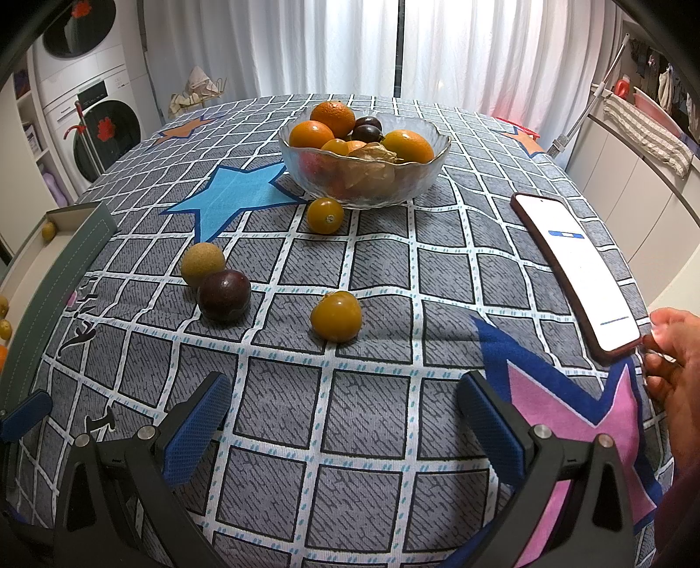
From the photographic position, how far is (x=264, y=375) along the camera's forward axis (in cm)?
11.4

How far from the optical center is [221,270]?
0.450 ft

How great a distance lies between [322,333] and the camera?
116 mm

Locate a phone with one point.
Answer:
(578, 267)

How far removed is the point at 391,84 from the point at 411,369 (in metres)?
1.52

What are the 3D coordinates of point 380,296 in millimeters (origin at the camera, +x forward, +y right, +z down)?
(136, 19, -1)

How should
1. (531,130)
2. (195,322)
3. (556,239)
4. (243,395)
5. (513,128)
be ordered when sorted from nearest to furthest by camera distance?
(243,395)
(195,322)
(556,239)
(513,128)
(531,130)

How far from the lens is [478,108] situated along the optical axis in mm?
1072

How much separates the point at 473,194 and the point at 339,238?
0.13 m

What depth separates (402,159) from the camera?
142 mm

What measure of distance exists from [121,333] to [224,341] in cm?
7.9

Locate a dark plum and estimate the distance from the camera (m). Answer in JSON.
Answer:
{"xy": [224, 295], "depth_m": 0.119}

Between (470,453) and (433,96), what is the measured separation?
1.57 m

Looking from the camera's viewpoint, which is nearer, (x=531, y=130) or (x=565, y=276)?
(x=565, y=276)

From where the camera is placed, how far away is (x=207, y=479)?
8.5 cm

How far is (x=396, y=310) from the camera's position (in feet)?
0.43

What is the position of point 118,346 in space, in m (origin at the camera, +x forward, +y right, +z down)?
(0.118, -0.135, 0.029)

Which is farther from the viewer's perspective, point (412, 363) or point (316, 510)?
point (412, 363)

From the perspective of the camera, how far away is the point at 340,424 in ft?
0.34

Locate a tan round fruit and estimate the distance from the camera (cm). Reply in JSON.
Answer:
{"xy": [202, 263], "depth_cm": 13.0}
